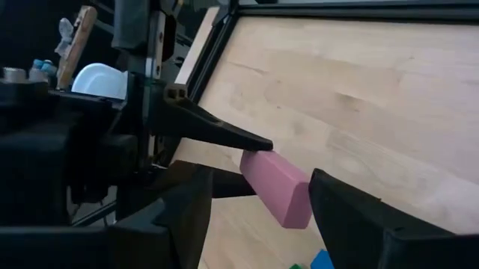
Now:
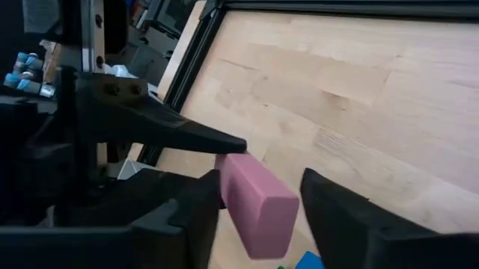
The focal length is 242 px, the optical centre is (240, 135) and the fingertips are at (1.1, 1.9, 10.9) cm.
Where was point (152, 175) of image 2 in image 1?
[186, 165]
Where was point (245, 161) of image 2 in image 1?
[273, 157]
